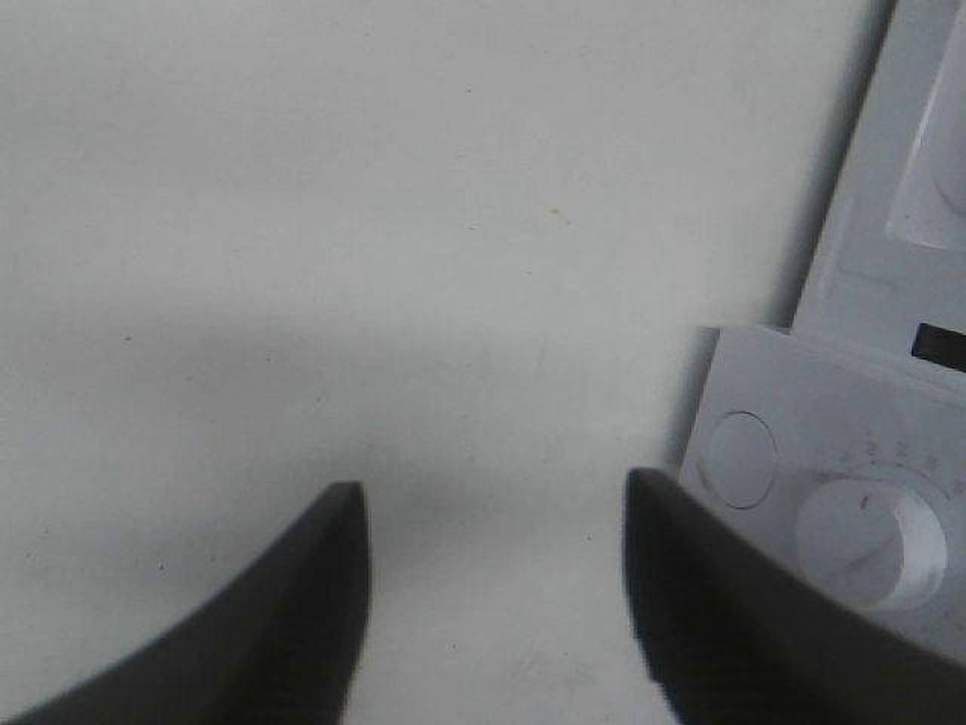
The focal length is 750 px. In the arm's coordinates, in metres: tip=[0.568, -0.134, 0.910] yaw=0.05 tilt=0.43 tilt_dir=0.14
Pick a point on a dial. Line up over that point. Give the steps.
Dial: pixel (868, 546)
Going straight down, the gripper lands at: (286, 297)
Offset right in the image ≈ 0.130 m
Offset up in the image ≈ -0.054 m
Image right, in the arm's axes = (cos(yaw), sin(yaw)) = (cos(0.05), sin(0.05)) = (0.999, 0.050)
Image up, in the arm's axes = (-sin(yaw), cos(yaw)) = (-0.050, 0.999)
Move = offset right × image right + offset up × image up = 0.130 × (0.999, 0.050) + (-0.054) × (-0.050, 0.999) = (0.133, -0.047) m
Goal = tip + move = (0.568, -0.134) + (0.133, -0.047) = (0.701, -0.181) m
Distance to move = √(0.133² + (-0.047)²) = 0.141 m
Lined up to begin with (within 0.02 m)? 0.141 ≥ 0.02, so no
